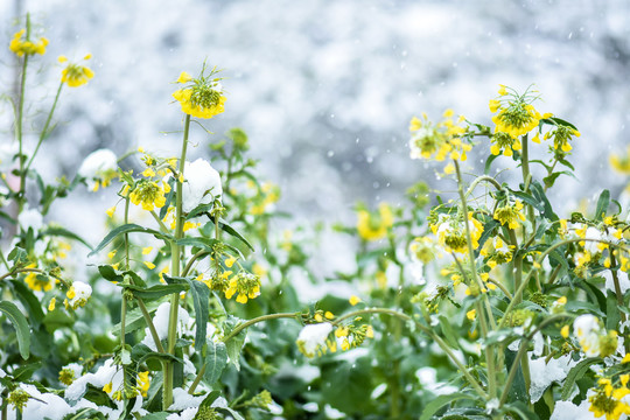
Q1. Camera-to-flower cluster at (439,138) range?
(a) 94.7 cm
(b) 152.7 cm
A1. a

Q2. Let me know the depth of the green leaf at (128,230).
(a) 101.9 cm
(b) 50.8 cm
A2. a

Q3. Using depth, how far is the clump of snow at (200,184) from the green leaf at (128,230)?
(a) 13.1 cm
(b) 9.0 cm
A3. b

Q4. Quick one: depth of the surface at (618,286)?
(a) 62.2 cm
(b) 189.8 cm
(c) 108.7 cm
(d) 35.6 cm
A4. c

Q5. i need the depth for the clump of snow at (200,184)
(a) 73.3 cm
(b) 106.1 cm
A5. b

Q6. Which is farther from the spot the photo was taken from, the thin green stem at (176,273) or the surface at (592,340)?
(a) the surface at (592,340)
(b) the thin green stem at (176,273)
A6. b

